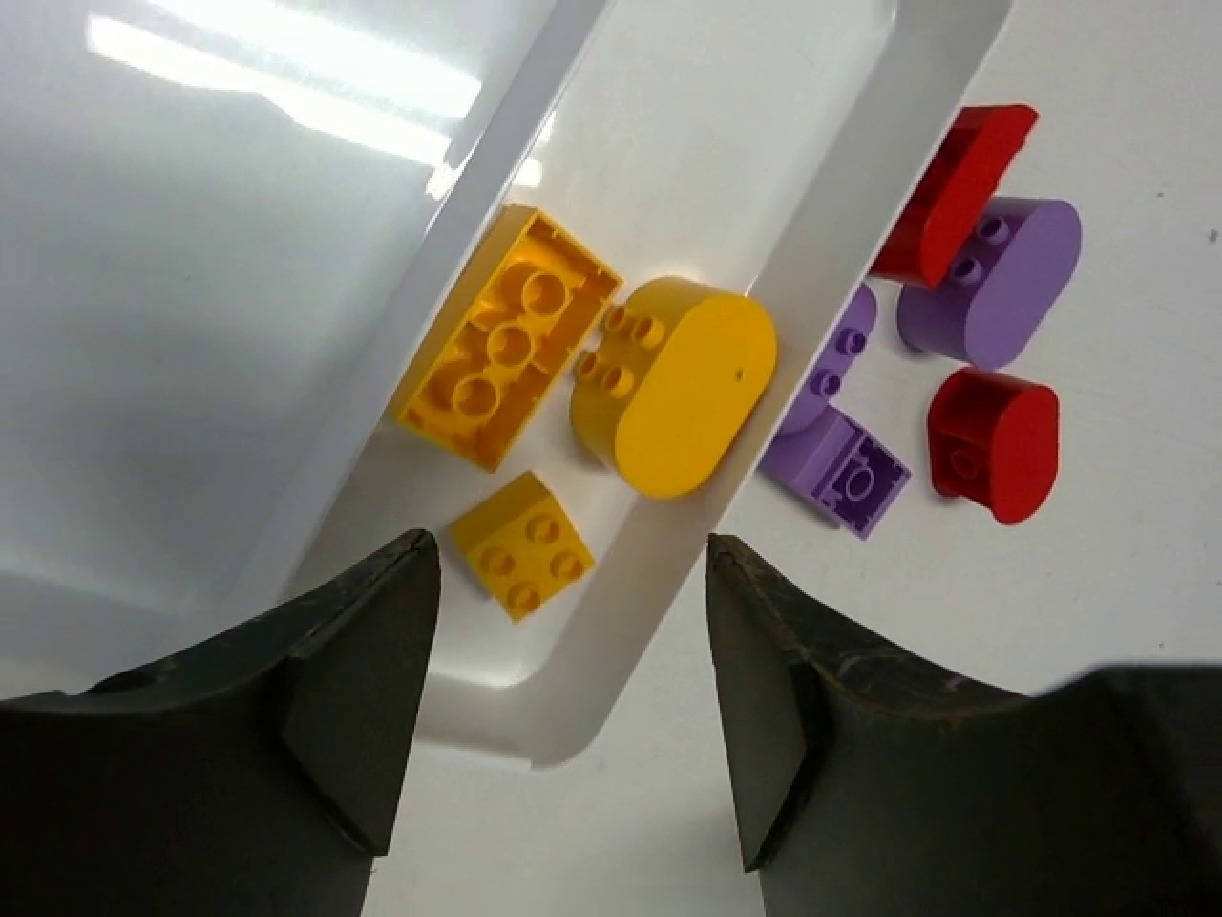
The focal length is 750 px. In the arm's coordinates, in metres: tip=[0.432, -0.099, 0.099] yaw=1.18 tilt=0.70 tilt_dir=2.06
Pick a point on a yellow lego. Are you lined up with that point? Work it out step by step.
Yellow lego: at (516, 316)
Going straight down, the gripper lands at: (471, 456)
Error right in the image ≈ 0.016 m
Error up in the image ≈ 0.036 m
Image right, in the arm's axes = (cos(yaw), sin(yaw)) = (cos(1.18), sin(1.18)) = (0.381, 0.925)
Image up, in the arm's axes = (-sin(yaw), cos(yaw)) = (-0.925, 0.381)
Move = error right × image right + error up × image up = 0.016 × (0.381, 0.925) + 0.036 × (-0.925, 0.381) = (-0.027, 0.029) m
New position = tip + move = (0.432, -0.099) + (-0.027, 0.029) = (0.405, -0.070) m
Distance to move = √((-0.027)² + 0.029²) = 0.040 m
Lined up (within 0.02 m)? 0.040 ≥ 0.02, so no
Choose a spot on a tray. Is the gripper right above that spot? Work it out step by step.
Tray: at (736, 144)
Going straight down, the gripper lands at: (471, 456)
Error right in the image ≈ 0.094 m
Error up in the image ≈ 0.079 m
Image right, in the arm's axes = (cos(yaw), sin(yaw)) = (cos(1.18), sin(1.18)) = (0.381, 0.925)
Image up, in the arm's axes = (-sin(yaw), cos(yaw)) = (-0.925, 0.381)
Move = error right × image right + error up × image up = 0.094 × (0.381, 0.925) + 0.079 × (-0.925, 0.381) = (-0.037, 0.117) m
New position = tip + move = (0.432, -0.099) + (-0.037, 0.117) = (0.395, 0.018) m
Distance to move = √((-0.037)² + 0.117²) = 0.123 m
Lined up (within 0.02 m)? 0.123 ≥ 0.02, so no
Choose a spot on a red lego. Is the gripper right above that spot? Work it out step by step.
Red lego: at (986, 138)
Going straight down, the gripper lands at: (471, 456)
Error right in the image ≈ 0.166 m
Error up in the image ≈ 0.082 m
Image right, in the arm's axes = (cos(yaw), sin(yaw)) = (cos(1.18), sin(1.18)) = (0.381, 0.925)
Image up, in the arm's axes = (-sin(yaw), cos(yaw)) = (-0.925, 0.381)
Move = error right × image right + error up × image up = 0.166 × (0.381, 0.925) + 0.082 × (-0.925, 0.381) = (-0.013, 0.185) m
New position = tip + move = (0.432, -0.099) + (-0.013, 0.185) = (0.419, 0.086) m
Distance to move = √((-0.013)² + 0.185²) = 0.185 m
Lined up (within 0.02 m)? 0.185 ≥ 0.02, so no
